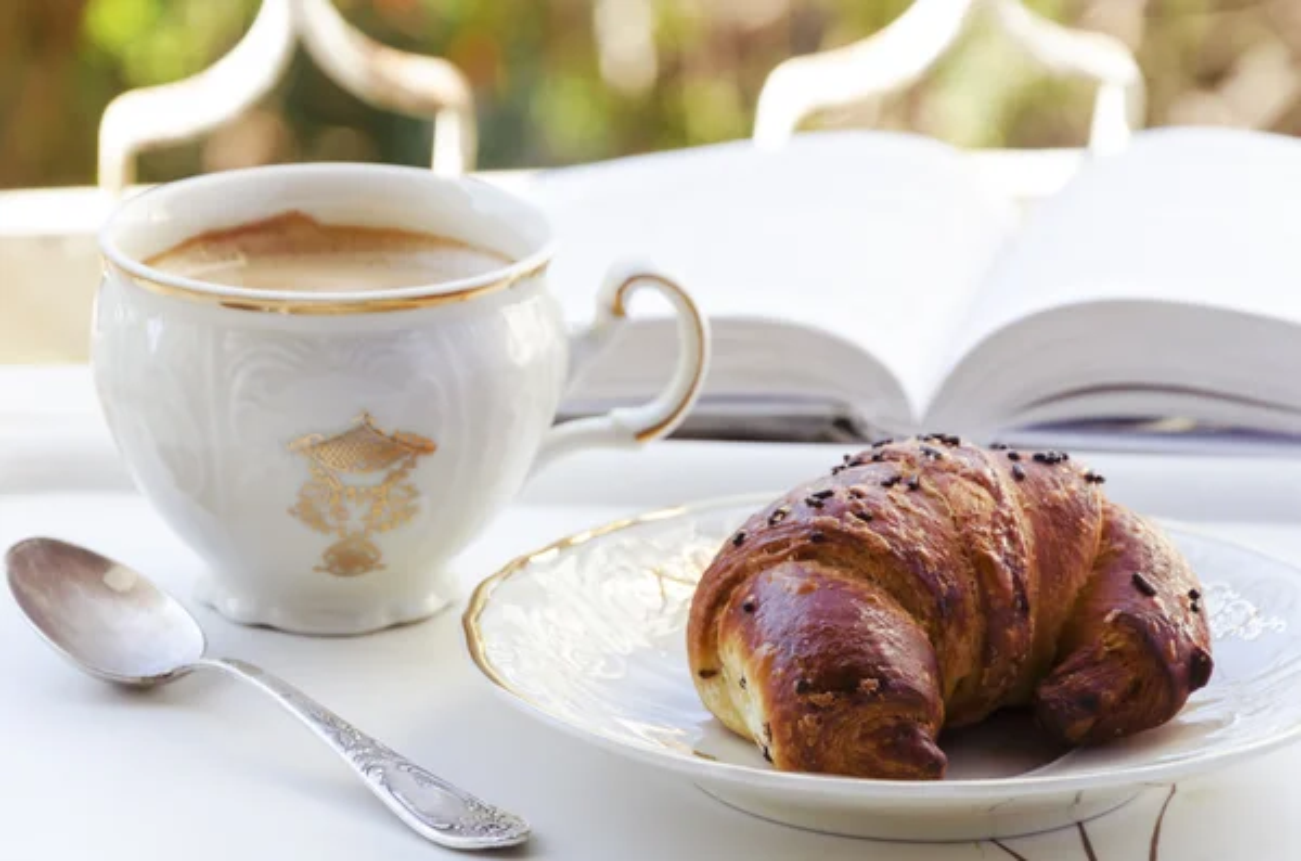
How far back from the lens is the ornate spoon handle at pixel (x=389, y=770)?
47.6 centimetres

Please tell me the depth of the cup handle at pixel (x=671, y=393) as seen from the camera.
57.3 centimetres

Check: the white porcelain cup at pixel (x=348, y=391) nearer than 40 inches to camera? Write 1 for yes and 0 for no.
1

